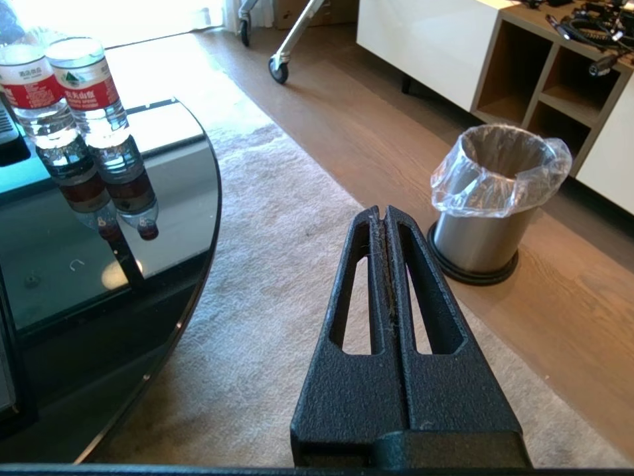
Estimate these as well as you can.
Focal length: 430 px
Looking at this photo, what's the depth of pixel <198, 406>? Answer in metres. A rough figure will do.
0.83 m
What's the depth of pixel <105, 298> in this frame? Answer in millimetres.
447 mm
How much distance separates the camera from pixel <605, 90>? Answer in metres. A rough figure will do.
1.09 m
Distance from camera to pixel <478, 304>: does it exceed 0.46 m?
Yes
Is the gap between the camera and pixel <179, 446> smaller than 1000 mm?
Yes
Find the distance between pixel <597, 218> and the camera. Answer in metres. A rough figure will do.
1.17 m
